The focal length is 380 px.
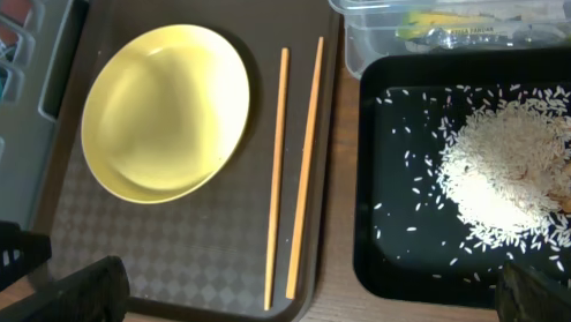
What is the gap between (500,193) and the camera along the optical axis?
28.1 cm

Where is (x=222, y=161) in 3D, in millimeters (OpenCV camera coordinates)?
(-59, 0, 359)

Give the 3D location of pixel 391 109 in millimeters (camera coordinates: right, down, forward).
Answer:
(94, -46, 324)

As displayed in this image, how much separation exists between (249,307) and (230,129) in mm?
163

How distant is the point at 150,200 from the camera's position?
14.21 inches

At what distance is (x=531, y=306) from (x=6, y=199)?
44.3 centimetres

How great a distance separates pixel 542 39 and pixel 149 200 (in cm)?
35.6

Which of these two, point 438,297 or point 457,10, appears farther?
point 438,297

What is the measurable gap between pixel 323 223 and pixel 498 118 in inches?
6.63

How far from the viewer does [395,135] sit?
0.318 m

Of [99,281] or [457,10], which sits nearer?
[99,281]

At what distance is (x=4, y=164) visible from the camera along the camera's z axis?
0.375 meters

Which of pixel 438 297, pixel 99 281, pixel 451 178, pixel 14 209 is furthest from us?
pixel 14 209

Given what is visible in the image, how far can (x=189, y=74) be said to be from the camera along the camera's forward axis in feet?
1.300

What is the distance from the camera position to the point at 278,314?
0.312 meters

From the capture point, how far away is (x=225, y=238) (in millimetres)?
343

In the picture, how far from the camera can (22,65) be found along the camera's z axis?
386 millimetres

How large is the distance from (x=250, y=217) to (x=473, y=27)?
0.777ft

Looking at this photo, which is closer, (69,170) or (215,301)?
(215,301)

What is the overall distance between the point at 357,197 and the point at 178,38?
260 mm

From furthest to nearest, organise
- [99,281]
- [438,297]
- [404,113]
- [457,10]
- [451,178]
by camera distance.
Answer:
[404,113] → [451,178] → [438,297] → [457,10] → [99,281]

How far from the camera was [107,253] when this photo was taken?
0.375m

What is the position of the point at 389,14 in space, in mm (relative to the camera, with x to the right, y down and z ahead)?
(72, -101, 252)
